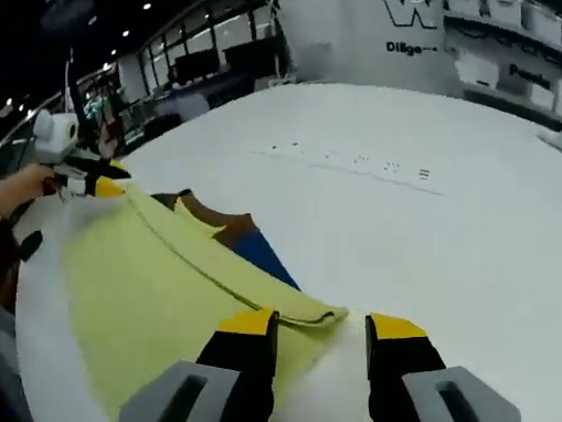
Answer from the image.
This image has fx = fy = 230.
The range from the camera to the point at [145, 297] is 17.2 centimeters.
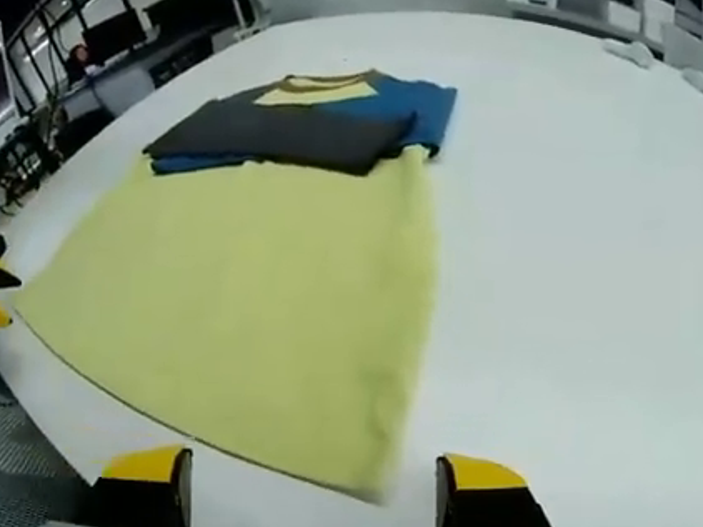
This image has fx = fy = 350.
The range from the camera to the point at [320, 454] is 13.2 centimeters.
